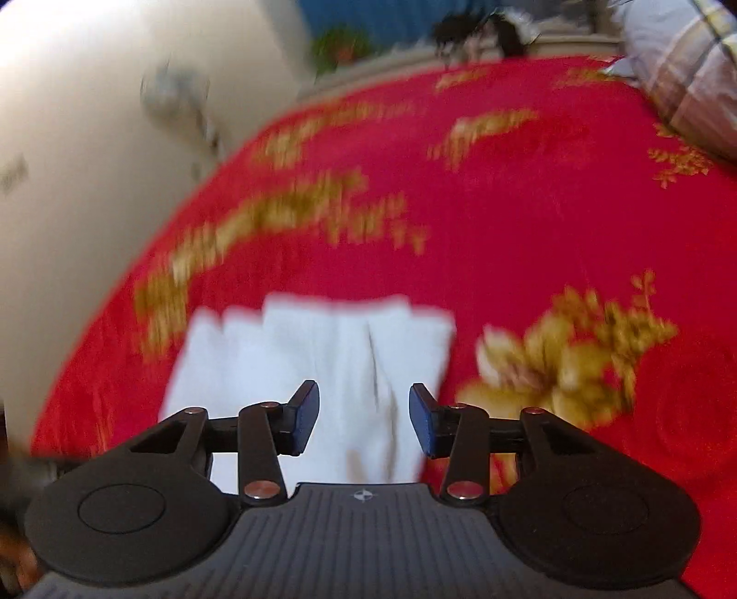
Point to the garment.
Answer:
(313,341)

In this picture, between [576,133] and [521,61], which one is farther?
[521,61]

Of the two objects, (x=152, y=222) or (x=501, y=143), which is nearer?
(x=501, y=143)

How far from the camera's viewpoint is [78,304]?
1.25 m

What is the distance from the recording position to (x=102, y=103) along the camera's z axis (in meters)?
1.28

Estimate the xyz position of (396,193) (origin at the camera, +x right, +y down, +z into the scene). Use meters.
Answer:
(0.052, -0.186, 0.537)

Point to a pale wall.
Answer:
(69,161)

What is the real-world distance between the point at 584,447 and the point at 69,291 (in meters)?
1.86

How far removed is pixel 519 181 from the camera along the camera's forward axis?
45.8 cm

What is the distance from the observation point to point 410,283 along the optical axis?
380 millimetres

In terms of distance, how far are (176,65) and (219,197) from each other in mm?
1374

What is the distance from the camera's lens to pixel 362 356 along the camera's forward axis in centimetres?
31.3

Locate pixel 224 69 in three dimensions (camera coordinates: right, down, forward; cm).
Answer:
(-89.3, -152.2, 167.4)

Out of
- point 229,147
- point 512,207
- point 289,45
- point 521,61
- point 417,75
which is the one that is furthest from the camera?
point 229,147

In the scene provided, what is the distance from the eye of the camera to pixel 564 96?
670mm

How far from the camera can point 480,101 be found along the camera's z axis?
77.7 centimetres

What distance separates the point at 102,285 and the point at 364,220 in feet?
5.26

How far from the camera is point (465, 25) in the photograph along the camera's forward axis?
141.6 cm

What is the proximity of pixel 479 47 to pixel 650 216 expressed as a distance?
1.74 m
